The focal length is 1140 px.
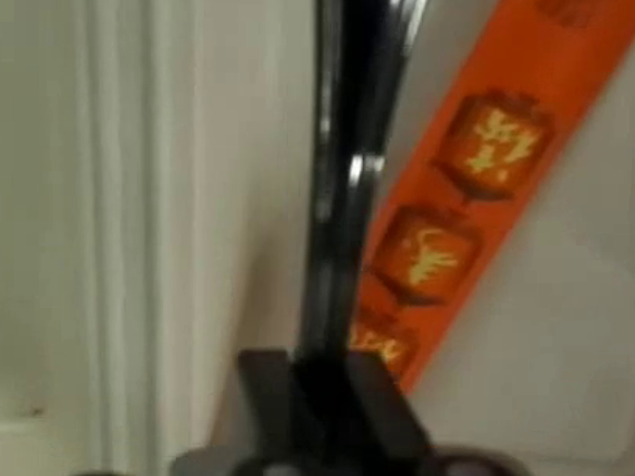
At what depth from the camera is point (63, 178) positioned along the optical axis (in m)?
0.284

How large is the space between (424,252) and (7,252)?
11.0 cm

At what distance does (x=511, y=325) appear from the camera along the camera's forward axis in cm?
28.1

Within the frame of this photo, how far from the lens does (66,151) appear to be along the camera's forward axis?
0.911ft

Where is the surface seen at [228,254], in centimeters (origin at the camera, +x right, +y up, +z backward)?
(-2.2, -0.4, -27.4)

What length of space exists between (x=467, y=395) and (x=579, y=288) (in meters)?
0.037

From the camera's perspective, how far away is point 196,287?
0.866 feet

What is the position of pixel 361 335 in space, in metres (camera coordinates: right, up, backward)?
(0.009, -0.023, -0.269)

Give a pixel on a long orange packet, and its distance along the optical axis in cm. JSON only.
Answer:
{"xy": [576, 13], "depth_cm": 24.2}

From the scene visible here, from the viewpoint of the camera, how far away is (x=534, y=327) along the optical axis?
28.2 cm

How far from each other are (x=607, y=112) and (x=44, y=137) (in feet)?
0.425

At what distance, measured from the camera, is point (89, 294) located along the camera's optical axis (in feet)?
0.868

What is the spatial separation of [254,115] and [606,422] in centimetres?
11.2

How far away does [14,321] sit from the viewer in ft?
0.995

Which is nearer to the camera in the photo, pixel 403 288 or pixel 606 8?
pixel 606 8

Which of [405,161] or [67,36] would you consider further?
[405,161]

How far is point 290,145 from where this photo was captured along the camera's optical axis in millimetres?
275
